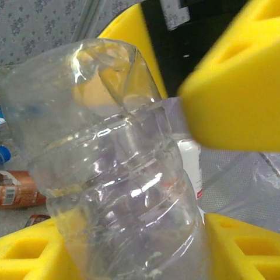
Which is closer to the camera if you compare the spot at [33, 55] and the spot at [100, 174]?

The spot at [100, 174]

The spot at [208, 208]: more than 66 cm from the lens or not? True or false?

False

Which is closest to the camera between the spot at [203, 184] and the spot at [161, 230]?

The spot at [161, 230]

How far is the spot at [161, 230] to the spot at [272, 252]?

3.4 cm

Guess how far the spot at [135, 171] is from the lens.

6.1 cm

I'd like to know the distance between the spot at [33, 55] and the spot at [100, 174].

77.6 cm

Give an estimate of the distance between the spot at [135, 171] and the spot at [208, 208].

37.2 cm

